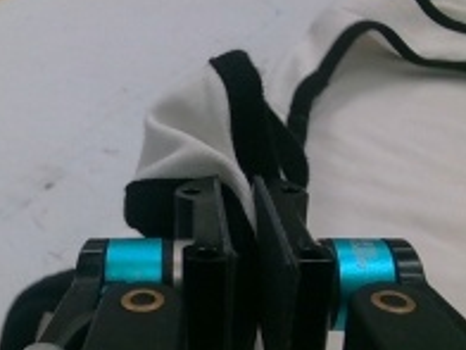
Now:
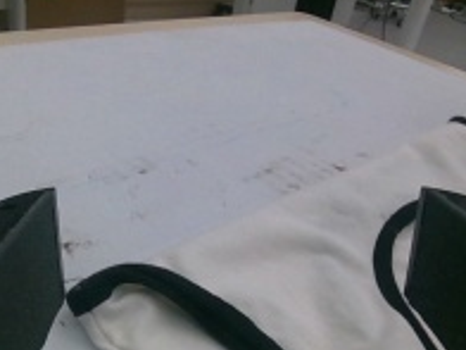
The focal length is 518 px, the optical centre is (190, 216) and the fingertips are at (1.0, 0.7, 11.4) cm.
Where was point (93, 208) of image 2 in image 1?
out of view
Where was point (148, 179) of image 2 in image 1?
[58, 195]
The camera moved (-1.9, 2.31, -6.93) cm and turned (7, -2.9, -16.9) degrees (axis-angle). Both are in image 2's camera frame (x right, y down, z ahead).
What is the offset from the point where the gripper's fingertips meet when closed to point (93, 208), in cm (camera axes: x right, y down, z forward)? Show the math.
Match in image 1: out of view, so can't triangulate
Depth ≈ 25.0 cm
Right of the camera = (x - centre x) · depth / focal length = (93 - 190) · 25.0 / 518 = -4.7 cm
Down from the camera = (y - centre y) · depth / focal length = (208 - 216) · 25.0 / 518 = -0.4 cm
From the fingertips = (right, down, depth) - fingertips = (-4.7, -0.4, 25.0) - (1.0, 0.7, 11.4) = (-5.7, -1.1, 13.6) cm
Would closing now pinch that exact spot? no
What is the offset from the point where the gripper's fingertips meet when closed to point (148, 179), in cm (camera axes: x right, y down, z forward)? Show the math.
Match in image 1: (58, 195)
Lens distortion: small
Without the rotation = (58, 195) rotated by (-7, 2.9, 16.9) degrees = (88, 224)
Disparity in x = 88 - 148 = -60 px
Pixels from centre = 88 - 190 = -102 px
Depth = (focal length · move right - pixels from centre · move ahead) / disparity = (518 · (-1.9) - (-102) · (-6.93)) / (-60) = (-984.2 - 706.86) / (-60) = -1691.06 / (-60) = 28.2 cm
Right of the camera = (x - centre x) · depth / focal length = (148 - 190) · 28.2 / 518 = -2.3 cm
Down from the camera = (y - centre y) · depth / focal length = (179 - 216) · 28.2 / 518 = -2.0 cm
From the fingertips = (right, down, depth) - fingertips = (-2.3, -2.0, 28.2) - (1.0, 0.7, 11.4) = (-3.3, -2.7, 16.8) cm
Would closing now pinch that exact spot? no
